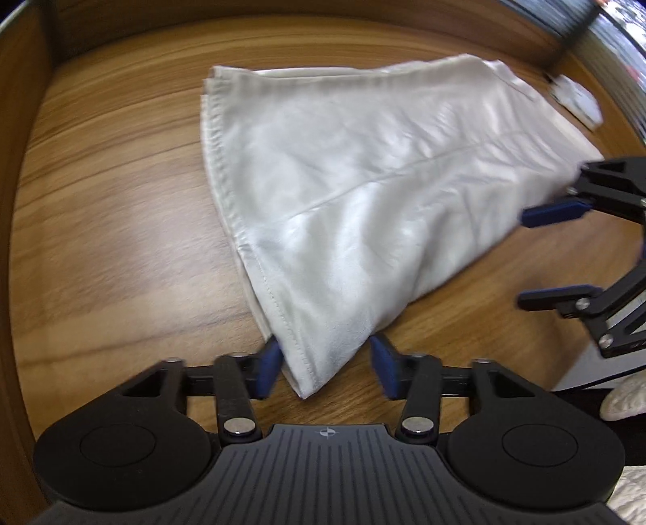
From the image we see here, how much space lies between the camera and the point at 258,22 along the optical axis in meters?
0.298

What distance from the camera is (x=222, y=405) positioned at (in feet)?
0.224

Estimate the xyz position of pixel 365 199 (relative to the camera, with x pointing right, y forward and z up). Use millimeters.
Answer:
(25, 202, 47)

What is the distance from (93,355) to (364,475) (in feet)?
0.604

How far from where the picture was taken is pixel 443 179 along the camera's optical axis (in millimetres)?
244

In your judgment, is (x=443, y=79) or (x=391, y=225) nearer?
(x=391, y=225)

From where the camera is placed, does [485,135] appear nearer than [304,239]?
No

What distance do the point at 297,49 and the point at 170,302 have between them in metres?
0.312

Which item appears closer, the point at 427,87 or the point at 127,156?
the point at 127,156

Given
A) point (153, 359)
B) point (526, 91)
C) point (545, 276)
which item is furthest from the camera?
point (526, 91)

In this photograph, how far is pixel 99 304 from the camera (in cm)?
15.2

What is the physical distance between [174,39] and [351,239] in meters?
0.347

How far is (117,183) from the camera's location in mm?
182

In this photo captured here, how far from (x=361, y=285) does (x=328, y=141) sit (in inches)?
5.44

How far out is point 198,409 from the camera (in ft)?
0.488

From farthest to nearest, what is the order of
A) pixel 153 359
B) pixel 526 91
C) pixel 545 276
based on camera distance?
pixel 526 91 → pixel 545 276 → pixel 153 359

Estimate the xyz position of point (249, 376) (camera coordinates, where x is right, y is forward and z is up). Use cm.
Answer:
(-2.7, 9.6, -3.7)

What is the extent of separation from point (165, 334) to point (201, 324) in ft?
0.080

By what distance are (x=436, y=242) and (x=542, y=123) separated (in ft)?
1.186

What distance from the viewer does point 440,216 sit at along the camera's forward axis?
209mm

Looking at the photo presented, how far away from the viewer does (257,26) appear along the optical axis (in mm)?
293

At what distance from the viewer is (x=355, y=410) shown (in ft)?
0.569

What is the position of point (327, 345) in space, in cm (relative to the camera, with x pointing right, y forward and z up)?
(-0.1, 15.0, -3.9)
